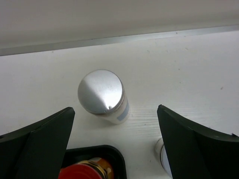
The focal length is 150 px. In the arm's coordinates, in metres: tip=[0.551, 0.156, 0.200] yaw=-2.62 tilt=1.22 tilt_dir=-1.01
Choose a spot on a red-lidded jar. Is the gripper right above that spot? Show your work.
Red-lidded jar: pixel (84, 172)
Spot straight below the gripper: (127, 127)
Gap right in the image ~ -0.043 m
Gap up in the image ~ -0.063 m
Image right, in the arm's axes = (cos(yaw), sin(yaw)) = (cos(-2.62), sin(-2.62)) = (-0.867, -0.498)
Image up, in the arm's axes = (-sin(yaw), cos(yaw)) = (0.498, -0.867)
Move = gap right * image right + gap up * image up = -0.043 * (-0.867, -0.498) + (-0.063) * (0.498, -0.867) = (0.006, 0.076) m
New position = tip + move = (0.551, 0.156) + (0.006, 0.076) = (0.557, 0.232) m
Length of the move = sqrt(0.006**2 + 0.076**2) = 0.076 m
Lined up (within 0.02 m)? 0.076 >= 0.02, so no
